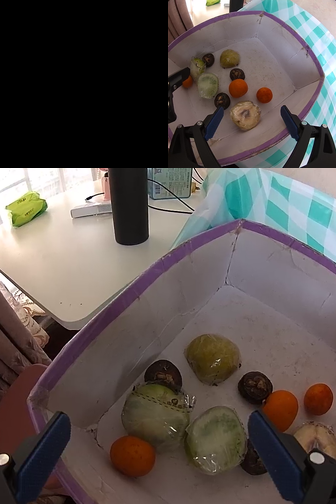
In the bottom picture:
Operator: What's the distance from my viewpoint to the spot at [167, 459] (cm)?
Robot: approx. 18.8 centimetres
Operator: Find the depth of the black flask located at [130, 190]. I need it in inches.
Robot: approx. 11.4 inches
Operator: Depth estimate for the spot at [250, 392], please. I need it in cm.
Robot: approx. 21.4 centimetres
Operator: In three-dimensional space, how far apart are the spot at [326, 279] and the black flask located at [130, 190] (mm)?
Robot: approx. 316 millimetres
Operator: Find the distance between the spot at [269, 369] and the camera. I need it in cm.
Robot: approx. 24.7 centimetres
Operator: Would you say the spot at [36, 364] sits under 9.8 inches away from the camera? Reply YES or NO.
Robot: NO
